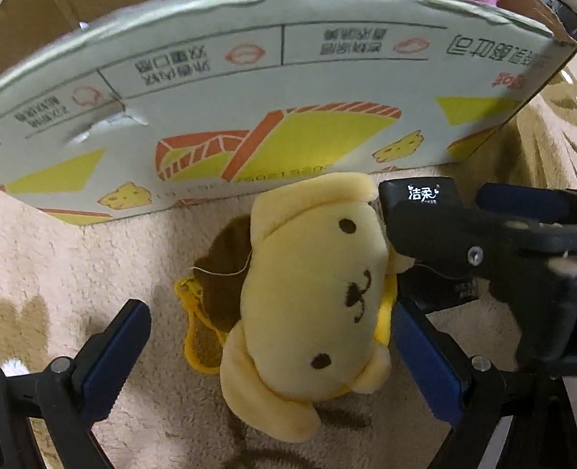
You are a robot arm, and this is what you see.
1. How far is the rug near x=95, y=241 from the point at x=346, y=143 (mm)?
140
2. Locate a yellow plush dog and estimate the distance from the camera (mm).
x=313, y=289, 92 millimetres
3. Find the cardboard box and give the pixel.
x=228, y=109
